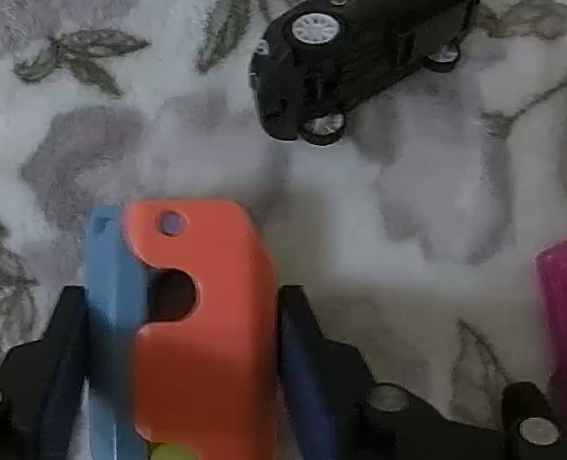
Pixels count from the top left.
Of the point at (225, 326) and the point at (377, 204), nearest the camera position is the point at (225, 326).
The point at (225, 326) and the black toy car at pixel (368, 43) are 6.9 cm apart.
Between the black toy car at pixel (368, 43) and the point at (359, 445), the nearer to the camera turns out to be the point at (359, 445).
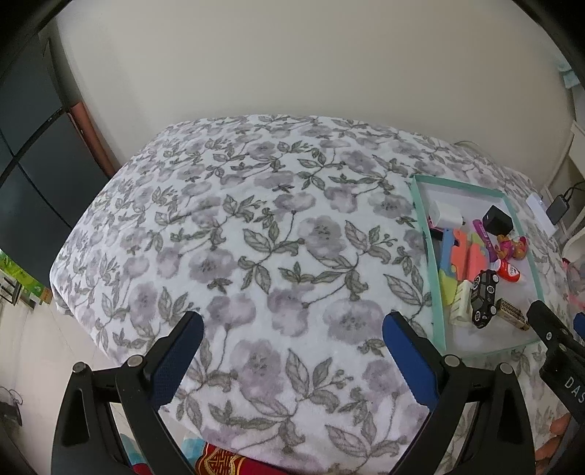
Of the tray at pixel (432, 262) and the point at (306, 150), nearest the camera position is the tray at pixel (432, 262).
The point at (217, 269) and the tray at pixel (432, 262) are 29.2 cm apart.
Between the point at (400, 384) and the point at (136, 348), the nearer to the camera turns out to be the point at (400, 384).
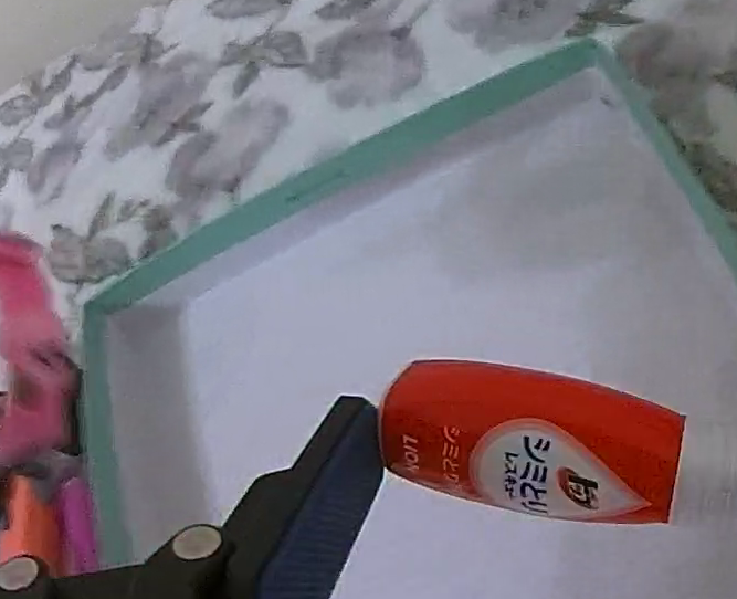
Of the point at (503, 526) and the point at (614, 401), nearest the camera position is the point at (614, 401).
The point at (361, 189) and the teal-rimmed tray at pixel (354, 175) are 0.7 cm apart.
